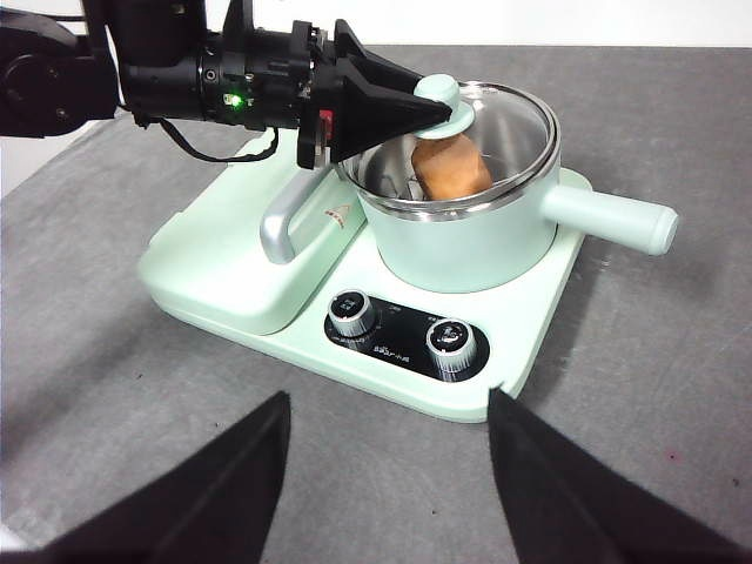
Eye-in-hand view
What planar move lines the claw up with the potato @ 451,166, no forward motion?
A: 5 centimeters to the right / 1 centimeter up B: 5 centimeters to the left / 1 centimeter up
A: 5 centimeters to the right / 1 centimeter up
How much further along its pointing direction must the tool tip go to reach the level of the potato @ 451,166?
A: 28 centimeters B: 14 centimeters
A: 28 centimeters
